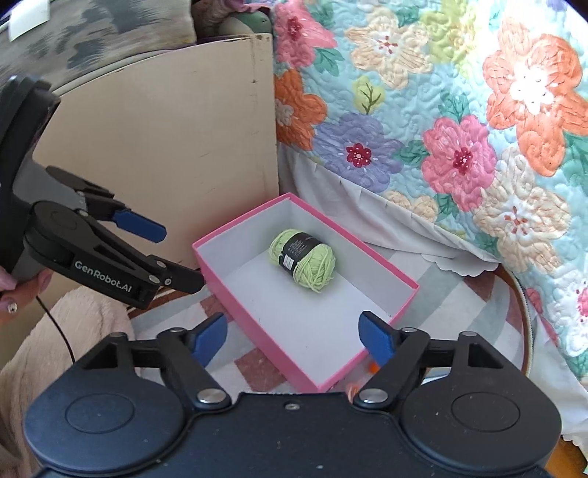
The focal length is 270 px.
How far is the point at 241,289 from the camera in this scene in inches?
18.96

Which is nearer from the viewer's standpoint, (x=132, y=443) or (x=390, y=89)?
(x=132, y=443)

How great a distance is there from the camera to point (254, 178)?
1.530ft

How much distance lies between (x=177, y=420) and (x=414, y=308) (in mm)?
473

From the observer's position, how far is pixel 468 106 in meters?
0.302

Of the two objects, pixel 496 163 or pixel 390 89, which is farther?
pixel 390 89

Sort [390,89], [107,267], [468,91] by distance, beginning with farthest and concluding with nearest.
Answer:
1. [390,89]
2. [468,91]
3. [107,267]

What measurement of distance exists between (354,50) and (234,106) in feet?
0.736

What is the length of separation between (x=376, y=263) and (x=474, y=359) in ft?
1.112

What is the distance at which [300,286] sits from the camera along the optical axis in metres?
0.484

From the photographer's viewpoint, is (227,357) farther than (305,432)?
Yes

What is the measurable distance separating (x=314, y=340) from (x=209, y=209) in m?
0.277

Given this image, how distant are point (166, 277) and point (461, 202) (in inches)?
16.62

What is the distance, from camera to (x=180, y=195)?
39.8 centimetres

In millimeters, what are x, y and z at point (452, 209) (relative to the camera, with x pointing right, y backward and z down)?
(270, -398, -78)

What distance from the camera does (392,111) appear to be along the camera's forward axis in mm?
382

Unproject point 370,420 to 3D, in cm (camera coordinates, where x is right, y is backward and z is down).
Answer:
(1.7, -4.9, 3.5)

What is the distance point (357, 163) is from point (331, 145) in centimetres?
5.8

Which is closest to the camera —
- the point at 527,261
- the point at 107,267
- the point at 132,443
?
the point at 132,443

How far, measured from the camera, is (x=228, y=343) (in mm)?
415

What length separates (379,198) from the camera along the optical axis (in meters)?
0.477

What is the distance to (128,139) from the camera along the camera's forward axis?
0.950 ft

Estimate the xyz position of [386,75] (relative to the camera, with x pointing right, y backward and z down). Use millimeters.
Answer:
(155, -358, -294)
